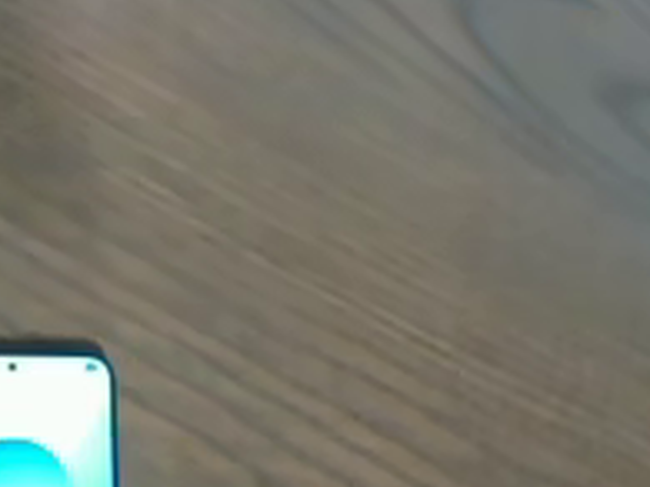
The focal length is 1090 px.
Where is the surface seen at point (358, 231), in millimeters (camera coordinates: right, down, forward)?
(11, -4, 450)

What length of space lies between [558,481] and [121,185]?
0.240 meters

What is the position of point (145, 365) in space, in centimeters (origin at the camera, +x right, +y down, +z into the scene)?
(-6.2, 4.2, 37.4)

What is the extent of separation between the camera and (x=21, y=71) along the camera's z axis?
362 mm

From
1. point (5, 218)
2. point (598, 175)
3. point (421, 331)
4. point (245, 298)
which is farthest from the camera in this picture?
point (598, 175)

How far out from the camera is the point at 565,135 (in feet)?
1.788

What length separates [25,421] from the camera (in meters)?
0.331

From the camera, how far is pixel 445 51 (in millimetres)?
503

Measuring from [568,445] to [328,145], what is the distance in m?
0.174

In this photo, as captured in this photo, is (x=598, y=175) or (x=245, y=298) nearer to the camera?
(x=245, y=298)

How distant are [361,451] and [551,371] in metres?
0.117

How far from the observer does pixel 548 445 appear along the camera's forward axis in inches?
19.73

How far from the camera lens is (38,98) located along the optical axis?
0.364 metres

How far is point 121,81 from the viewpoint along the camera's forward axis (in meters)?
0.388

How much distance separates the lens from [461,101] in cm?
50.4

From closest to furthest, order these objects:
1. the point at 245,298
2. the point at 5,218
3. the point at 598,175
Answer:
the point at 5,218, the point at 245,298, the point at 598,175

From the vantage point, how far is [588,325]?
532mm

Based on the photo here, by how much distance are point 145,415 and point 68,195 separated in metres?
0.081

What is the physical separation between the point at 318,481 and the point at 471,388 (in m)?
0.091

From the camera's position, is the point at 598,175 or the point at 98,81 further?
the point at 598,175

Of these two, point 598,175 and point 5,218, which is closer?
point 5,218

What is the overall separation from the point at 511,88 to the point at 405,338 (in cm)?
13.7

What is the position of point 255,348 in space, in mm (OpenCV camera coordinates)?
(-27, 39, 406)
